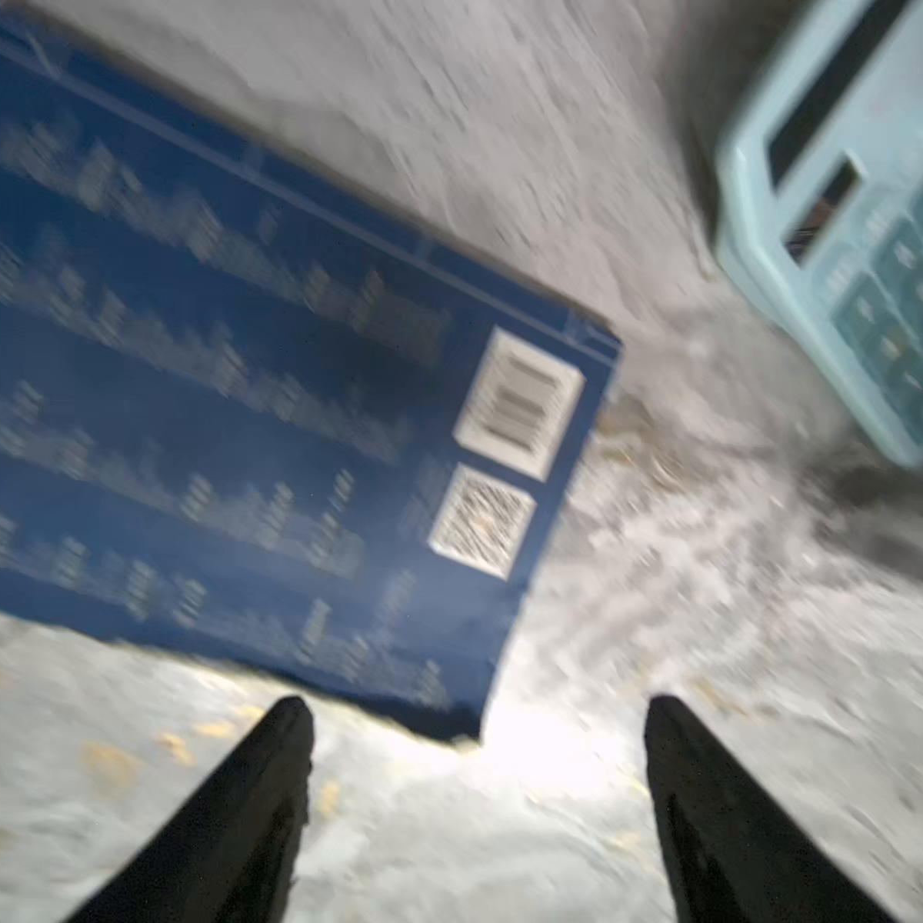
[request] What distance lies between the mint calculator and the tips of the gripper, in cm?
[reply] approx. 18.4cm
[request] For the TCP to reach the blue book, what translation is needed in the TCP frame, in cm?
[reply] 8.3cm left, 3.8cm up and 7.3cm forward
